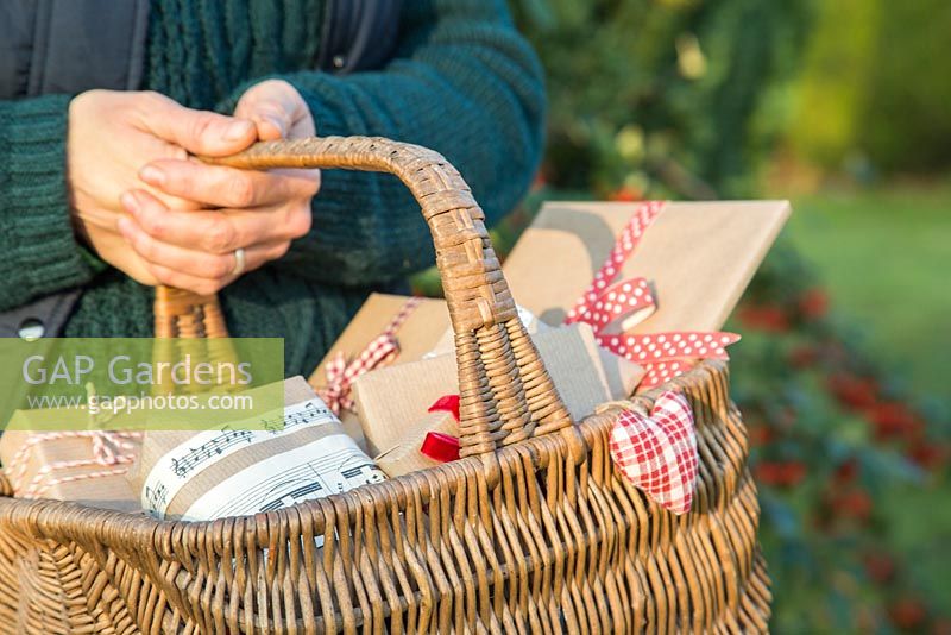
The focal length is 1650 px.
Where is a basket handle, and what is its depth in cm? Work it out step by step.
Position in the image: (466, 283)
Edges: (302, 140), (580, 454)
Apparent size = sqrt((580 - 302)^2 + (454 - 140)^2) = 419 px
True size: about 26.5 cm
Distance from the camera = focal length * true size / apparent size = 1650 * 26.5 / 419 = 104.4 cm
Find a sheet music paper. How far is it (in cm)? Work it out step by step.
Position in the image: (220, 450)
Edges: (142, 490), (322, 402)
Apparent size = sqrt((322 - 142)^2 + (490 - 402)^2) = 200 px
True size: about 12.9 cm
Distance from the camera = focal length * true size / apparent size = 1650 * 12.9 / 200 = 106.4 cm
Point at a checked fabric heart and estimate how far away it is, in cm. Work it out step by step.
Position in the image: (659, 451)
Edges: (654, 402), (674, 513)
Apparent size = sqrt((674 - 654)^2 + (513 - 402)^2) = 113 px
True size: about 7.3 cm
Distance from the camera = focal length * true size / apparent size = 1650 * 7.3 / 113 = 106.6 cm
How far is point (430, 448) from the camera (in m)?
1.06
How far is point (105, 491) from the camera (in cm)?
112.3
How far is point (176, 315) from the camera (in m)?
1.26
